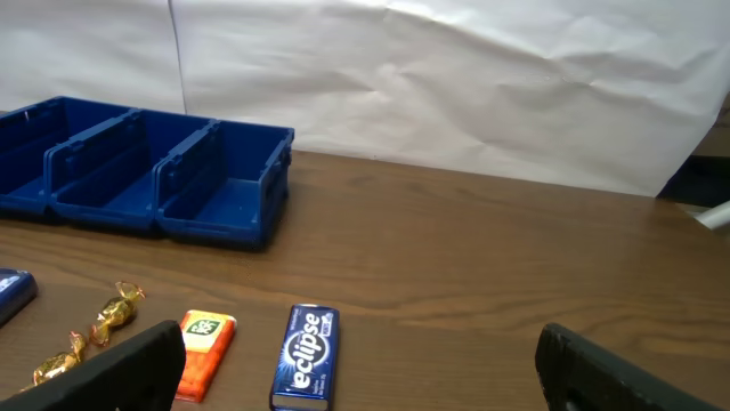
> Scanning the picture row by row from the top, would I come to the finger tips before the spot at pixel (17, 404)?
Yes.
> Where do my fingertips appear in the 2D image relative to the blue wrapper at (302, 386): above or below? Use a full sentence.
In the 2D image, the fingertips are above the blue wrapper at (302, 386).
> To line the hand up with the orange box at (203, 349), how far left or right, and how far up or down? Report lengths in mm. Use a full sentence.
To point right at the orange box at (203, 349), I need to shift 40mm to the left and 2mm down.
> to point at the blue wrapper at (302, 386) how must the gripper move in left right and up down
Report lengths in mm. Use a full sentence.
Getting the TCP in line with the blue wrapper at (302, 386) takes 39mm to the left and 135mm down.
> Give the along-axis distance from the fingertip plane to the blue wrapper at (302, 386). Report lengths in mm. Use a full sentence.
The fingertips would come level with the blue wrapper at (302, 386) after a forward move of 79mm.
